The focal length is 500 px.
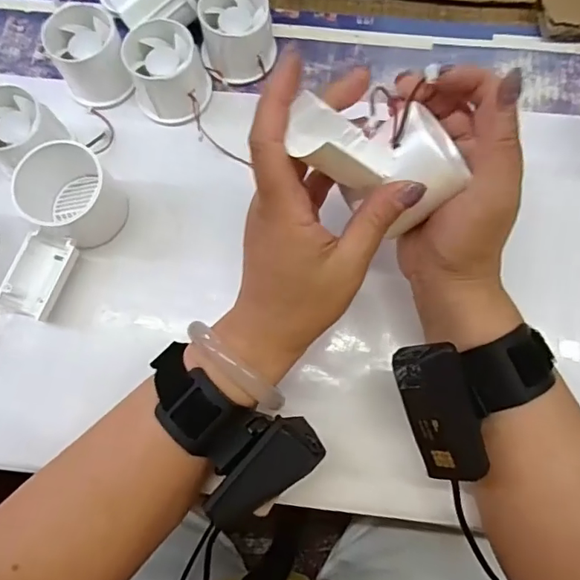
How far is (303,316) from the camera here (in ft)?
0.84

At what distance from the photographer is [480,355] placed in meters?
0.27

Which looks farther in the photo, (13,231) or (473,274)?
(13,231)

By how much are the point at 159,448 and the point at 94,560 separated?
0.07m

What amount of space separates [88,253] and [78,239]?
0.01m

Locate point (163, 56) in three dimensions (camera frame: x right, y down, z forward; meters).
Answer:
(-0.091, -0.169, 0.353)

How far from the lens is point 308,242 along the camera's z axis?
24.5 centimetres

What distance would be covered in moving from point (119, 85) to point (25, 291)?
0.556 feet

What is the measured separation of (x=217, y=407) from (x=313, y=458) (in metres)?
0.06

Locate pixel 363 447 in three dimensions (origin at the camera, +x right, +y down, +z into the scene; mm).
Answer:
(47, 102, 330)

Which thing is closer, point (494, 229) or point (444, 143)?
point (494, 229)

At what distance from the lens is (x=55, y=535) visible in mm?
260

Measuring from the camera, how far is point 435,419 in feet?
0.84

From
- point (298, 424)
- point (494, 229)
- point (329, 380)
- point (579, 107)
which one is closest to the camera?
point (494, 229)

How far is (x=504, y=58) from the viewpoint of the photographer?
39.1 centimetres

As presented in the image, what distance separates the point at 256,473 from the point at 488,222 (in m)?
0.18

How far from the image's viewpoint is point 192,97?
36.1 centimetres

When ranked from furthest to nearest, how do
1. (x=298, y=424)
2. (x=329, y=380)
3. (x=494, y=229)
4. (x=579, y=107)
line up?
(x=579, y=107)
(x=329, y=380)
(x=298, y=424)
(x=494, y=229)

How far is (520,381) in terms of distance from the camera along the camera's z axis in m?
0.27

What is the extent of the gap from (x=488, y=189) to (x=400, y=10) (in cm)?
24.6

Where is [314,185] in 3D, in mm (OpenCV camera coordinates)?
(15, -64, 303)

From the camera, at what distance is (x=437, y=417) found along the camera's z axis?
25.7 cm

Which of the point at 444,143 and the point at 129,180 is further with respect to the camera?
the point at 129,180
